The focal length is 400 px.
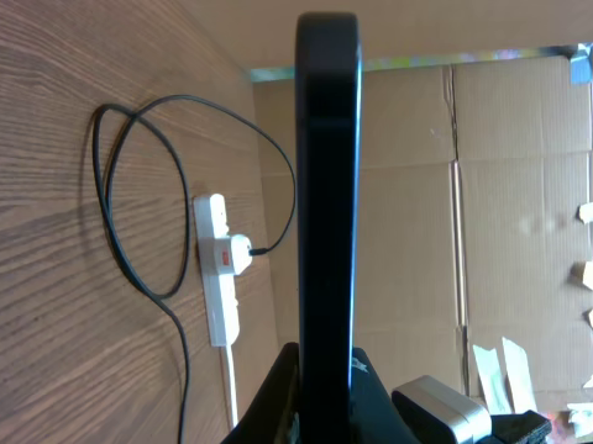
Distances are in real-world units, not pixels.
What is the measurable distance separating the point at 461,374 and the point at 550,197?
1.500 ft

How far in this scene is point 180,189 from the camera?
0.502 metres

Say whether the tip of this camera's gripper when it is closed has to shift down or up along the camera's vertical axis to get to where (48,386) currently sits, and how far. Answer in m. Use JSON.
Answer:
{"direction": "down", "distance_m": 0.075}

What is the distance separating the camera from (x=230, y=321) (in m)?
0.561

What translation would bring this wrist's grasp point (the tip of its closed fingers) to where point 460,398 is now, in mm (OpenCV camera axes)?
(69, 48, 85)

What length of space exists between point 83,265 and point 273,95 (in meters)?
0.676

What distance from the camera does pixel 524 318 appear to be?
88.5 cm

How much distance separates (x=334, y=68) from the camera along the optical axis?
0.055 metres

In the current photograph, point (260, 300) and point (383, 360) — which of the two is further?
point (383, 360)

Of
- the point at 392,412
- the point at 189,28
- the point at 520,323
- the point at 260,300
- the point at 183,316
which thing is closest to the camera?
the point at 392,412

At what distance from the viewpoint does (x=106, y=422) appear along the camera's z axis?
0.330 metres

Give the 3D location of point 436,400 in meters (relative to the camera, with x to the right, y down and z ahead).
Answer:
(0.065, 0.083, 0.181)

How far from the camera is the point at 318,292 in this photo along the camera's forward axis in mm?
66

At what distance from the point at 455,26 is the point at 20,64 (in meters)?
0.653

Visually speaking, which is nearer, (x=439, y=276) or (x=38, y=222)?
(x=38, y=222)

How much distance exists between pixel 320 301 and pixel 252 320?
2.370ft

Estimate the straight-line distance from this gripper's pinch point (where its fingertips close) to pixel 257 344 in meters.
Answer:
0.718

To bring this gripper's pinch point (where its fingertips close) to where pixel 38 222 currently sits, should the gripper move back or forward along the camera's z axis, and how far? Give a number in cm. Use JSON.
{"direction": "forward", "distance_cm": 18.5}

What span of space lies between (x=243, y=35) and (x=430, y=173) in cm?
48.3

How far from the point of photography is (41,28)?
29.6 cm

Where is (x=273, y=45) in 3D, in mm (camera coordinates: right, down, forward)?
(-40, -317, 723)

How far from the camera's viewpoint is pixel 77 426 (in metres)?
0.298

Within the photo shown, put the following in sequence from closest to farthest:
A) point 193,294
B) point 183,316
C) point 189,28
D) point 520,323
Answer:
point 183,316 < point 193,294 < point 189,28 < point 520,323

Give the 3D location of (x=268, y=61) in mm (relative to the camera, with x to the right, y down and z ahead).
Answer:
(-53, -318, 799)

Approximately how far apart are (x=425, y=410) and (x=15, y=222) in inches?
10.25

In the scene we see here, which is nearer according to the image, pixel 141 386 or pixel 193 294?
pixel 141 386

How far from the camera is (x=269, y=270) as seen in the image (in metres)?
0.936
